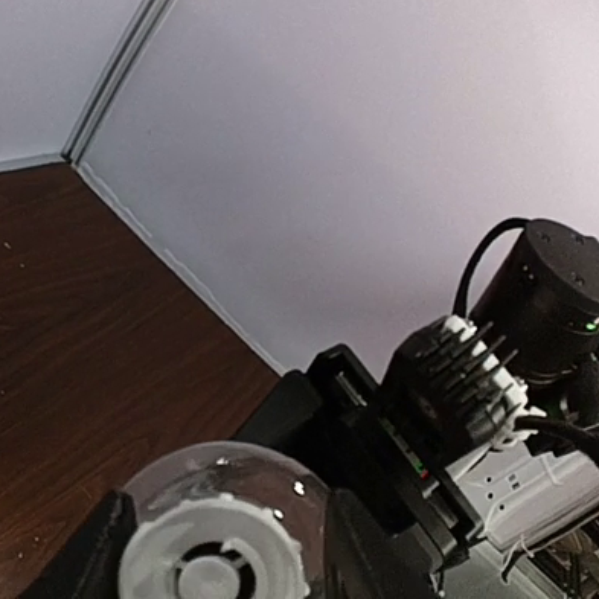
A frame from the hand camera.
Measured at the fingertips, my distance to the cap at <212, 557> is 1.0 centimeters.
